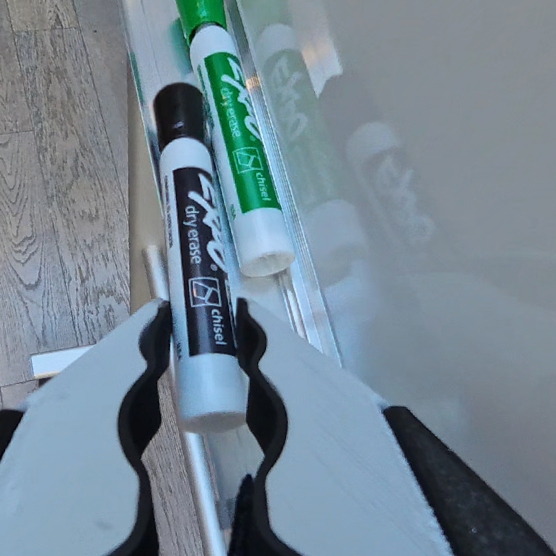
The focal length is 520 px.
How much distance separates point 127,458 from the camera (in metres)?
0.077

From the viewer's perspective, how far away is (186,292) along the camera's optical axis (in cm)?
14.4

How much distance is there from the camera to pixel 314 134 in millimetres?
179

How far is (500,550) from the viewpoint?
69mm

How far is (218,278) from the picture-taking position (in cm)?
14.7

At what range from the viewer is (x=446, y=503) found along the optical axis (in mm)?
75

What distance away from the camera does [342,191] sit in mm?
168

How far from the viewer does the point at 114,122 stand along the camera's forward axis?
4.275 ft

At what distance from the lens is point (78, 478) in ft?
0.238

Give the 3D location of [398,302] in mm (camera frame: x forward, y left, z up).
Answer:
(150, -32, -8)
